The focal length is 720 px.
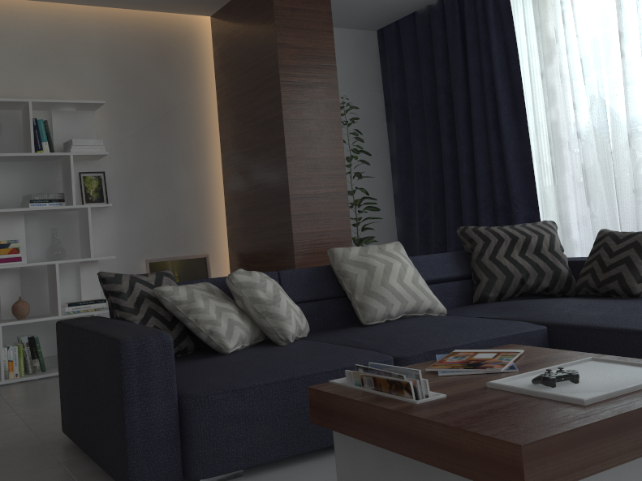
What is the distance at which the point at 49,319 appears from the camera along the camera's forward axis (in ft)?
15.3

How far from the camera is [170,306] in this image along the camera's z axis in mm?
2917

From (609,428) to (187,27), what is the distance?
4833 mm

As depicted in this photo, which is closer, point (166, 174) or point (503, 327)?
point (503, 327)

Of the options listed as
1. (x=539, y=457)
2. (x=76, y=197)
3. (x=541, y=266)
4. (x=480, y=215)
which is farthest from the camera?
(x=480, y=215)

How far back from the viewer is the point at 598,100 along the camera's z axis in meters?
4.58

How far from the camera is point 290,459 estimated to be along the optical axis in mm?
2544

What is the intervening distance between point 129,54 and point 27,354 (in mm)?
2270

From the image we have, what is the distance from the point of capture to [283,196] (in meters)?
4.71

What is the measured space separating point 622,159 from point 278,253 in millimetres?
2276

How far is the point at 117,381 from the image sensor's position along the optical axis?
227 centimetres

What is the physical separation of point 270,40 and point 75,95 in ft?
4.98

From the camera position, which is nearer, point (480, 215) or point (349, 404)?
point (349, 404)

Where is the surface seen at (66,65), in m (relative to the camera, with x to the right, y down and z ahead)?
(-1.83, -1.26, 5.07)

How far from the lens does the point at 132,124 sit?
530 centimetres

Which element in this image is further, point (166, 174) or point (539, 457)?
point (166, 174)

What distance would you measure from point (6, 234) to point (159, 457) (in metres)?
3.09

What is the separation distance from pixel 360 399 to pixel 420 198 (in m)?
4.31

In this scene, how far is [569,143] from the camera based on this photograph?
15.7 ft

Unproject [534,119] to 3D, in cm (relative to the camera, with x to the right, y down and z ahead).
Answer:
(150, -85, 501)

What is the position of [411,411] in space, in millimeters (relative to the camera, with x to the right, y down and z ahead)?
(209, 392, 1685)

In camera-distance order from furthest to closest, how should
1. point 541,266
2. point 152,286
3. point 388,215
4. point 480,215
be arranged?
point 388,215
point 480,215
point 541,266
point 152,286

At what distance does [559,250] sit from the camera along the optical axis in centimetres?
402
